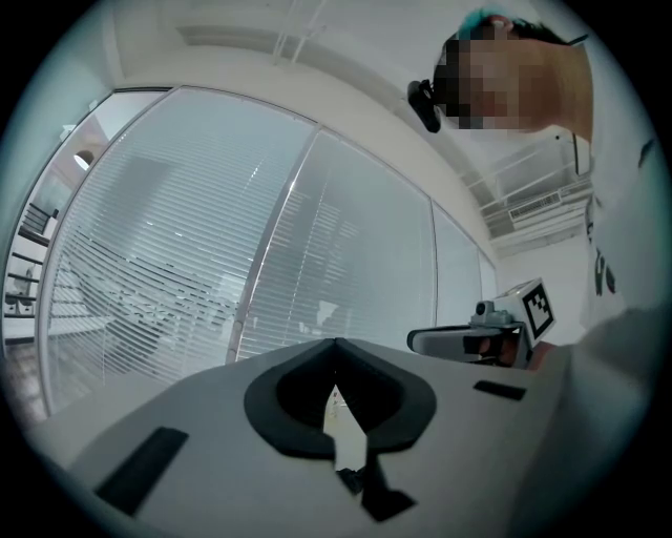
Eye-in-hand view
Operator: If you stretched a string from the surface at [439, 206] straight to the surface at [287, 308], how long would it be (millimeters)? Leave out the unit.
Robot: 1626
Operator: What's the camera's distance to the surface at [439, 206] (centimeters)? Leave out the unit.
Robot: 135.2
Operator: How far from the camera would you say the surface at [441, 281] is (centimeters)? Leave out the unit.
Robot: 109.2
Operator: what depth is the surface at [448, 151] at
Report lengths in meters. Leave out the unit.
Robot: 1.769
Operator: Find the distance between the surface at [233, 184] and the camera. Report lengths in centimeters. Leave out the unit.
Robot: 56.2
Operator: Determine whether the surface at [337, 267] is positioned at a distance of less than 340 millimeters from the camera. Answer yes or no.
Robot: no
